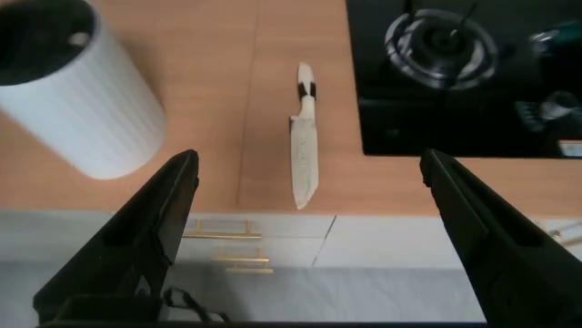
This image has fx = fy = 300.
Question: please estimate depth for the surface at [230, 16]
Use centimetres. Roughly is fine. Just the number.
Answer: 64

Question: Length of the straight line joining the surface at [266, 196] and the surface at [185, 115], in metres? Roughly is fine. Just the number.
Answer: 0.21

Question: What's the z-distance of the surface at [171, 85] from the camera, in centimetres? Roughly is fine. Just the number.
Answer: 55

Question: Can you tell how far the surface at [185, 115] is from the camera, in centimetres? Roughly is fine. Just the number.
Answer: 52

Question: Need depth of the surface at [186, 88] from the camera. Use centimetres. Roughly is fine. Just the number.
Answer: 54

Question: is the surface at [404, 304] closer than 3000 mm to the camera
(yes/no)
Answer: yes

